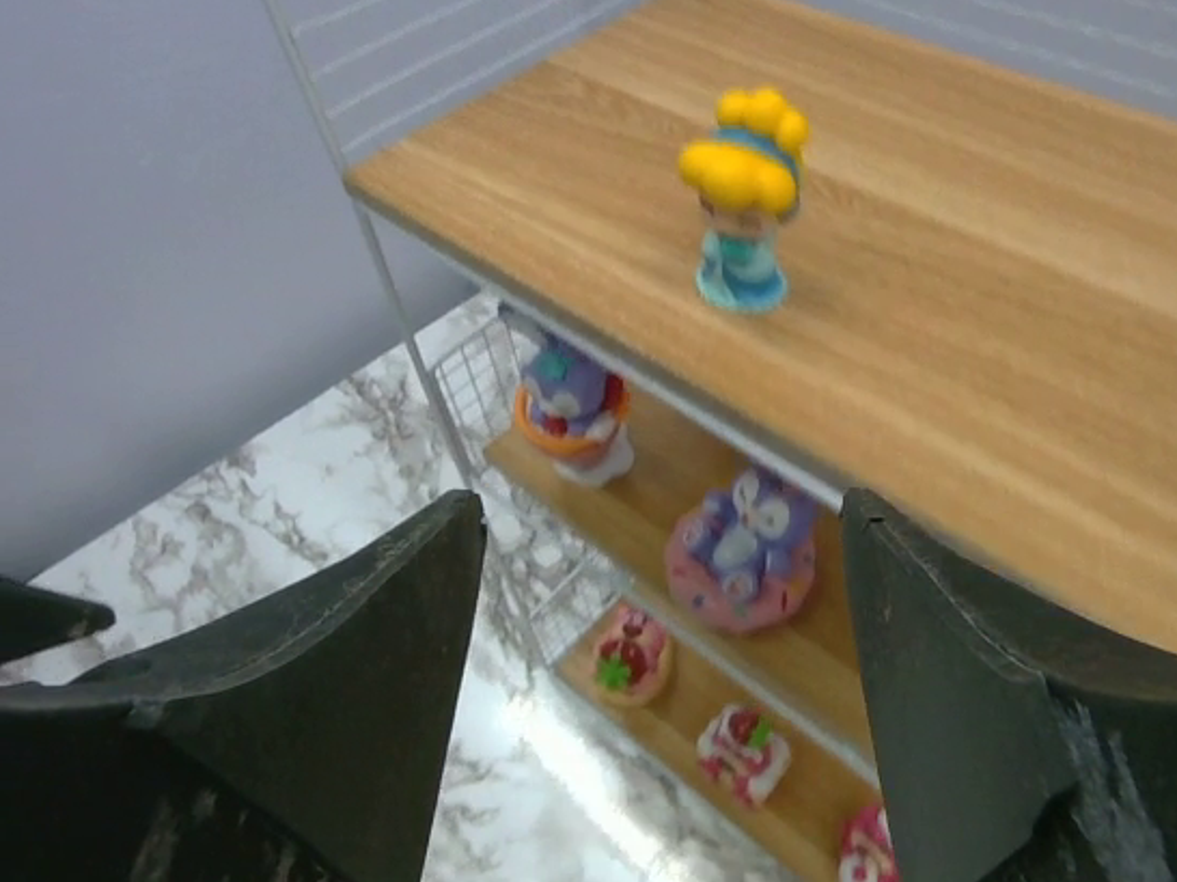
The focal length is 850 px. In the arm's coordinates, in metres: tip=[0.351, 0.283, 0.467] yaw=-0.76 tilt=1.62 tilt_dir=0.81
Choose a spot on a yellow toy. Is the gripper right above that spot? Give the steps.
Yellow toy: at (742, 171)
Going straight down, the gripper lands at: (672, 608)
Gap right in the picture ≈ 0.019 m
Gap up in the picture ≈ 0.086 m
Picture right, in the arm's axes = (cos(yaw), sin(yaw)) = (cos(-0.76), sin(-0.76)) = (0.725, -0.689)
Picture up, in the arm's axes = (-sin(yaw), cos(yaw)) = (0.689, 0.725)
Move = gap right · picture right + gap up · picture up = 0.019 · (0.725, -0.689) + 0.086 · (0.689, 0.725) = (0.073, 0.049) m
Goal = tip + move = (0.351, 0.283) + (0.073, 0.049) = (0.424, 0.332) m
Length of the move = √(0.073² + 0.049²) = 0.088 m
Lined up (within 0.02 m)? 0.088 ≥ 0.02, so no
